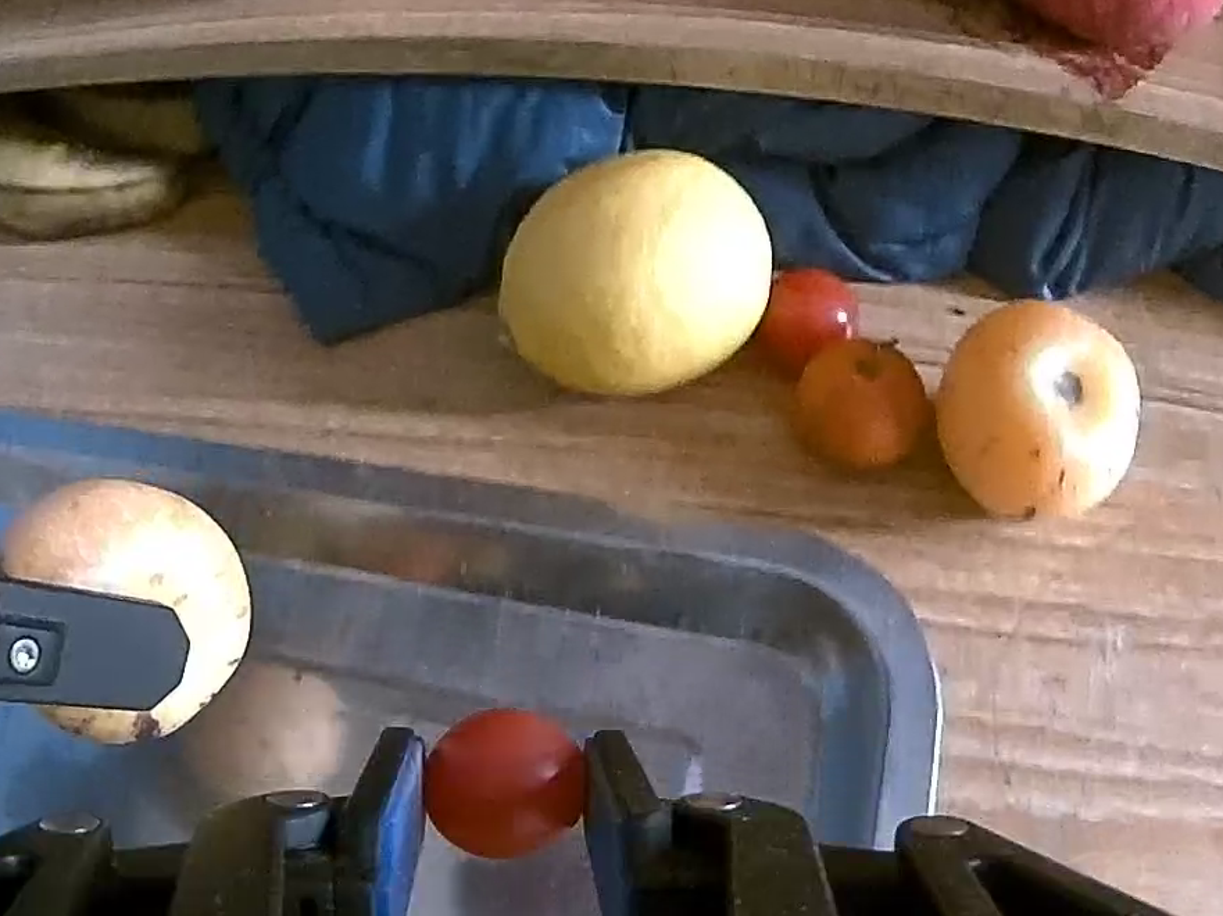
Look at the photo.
To get the orange apple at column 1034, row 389 centred in the shot as soon as possible, should the camera turn left or right?
1. left
2. right
2
If a cloth were dragged sideways across the view toward the right, which would be the final one it met, the lemon or the orange apple?
1. the orange apple
2. the lemon
1
